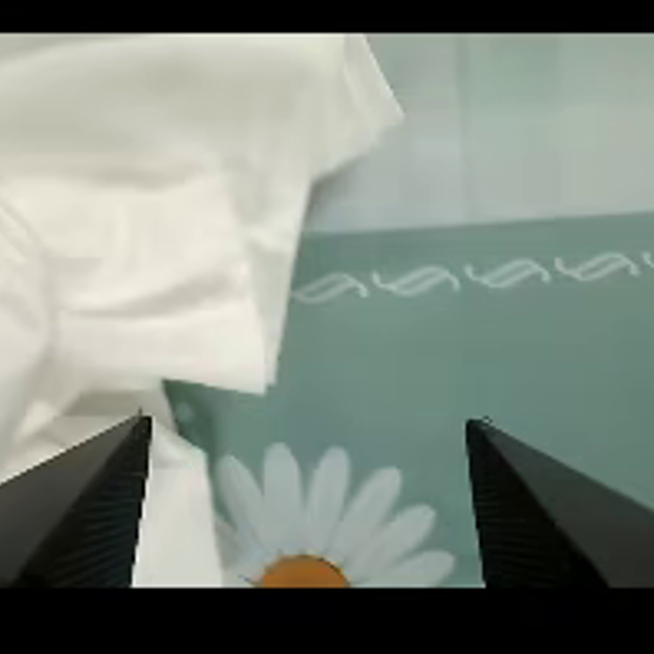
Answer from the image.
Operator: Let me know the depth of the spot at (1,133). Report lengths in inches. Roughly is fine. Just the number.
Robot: 11
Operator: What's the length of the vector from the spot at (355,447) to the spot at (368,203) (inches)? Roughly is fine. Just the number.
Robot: 4
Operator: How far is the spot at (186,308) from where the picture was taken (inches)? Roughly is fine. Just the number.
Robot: 11
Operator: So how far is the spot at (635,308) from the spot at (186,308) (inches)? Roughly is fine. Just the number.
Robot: 7
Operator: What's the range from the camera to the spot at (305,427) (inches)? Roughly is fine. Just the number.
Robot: 12
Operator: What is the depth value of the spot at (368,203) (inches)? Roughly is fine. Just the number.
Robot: 11
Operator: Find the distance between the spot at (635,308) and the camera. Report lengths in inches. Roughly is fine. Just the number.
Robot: 12
